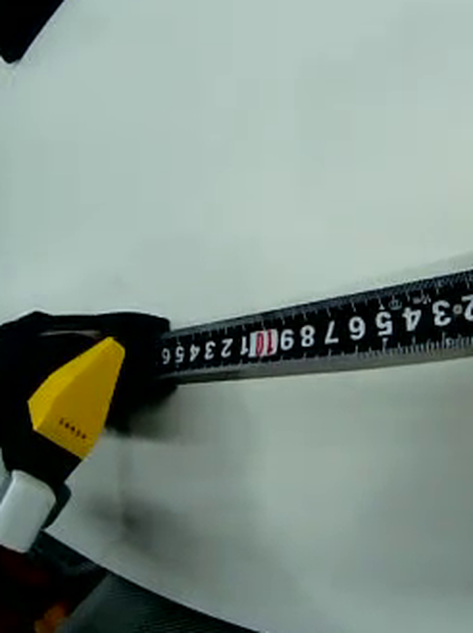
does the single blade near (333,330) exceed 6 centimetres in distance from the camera Yes
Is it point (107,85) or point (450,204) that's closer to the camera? Point (450,204)
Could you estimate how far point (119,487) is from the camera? 25.0 centimetres
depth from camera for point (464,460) 12.2 centimetres
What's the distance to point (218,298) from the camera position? 18.9 centimetres
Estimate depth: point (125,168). 23.6 centimetres
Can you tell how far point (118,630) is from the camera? 23.0 centimetres
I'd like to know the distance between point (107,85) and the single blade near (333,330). 25.2 centimetres
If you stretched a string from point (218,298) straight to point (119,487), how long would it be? 15.4 centimetres
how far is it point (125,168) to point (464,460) 23.7 centimetres
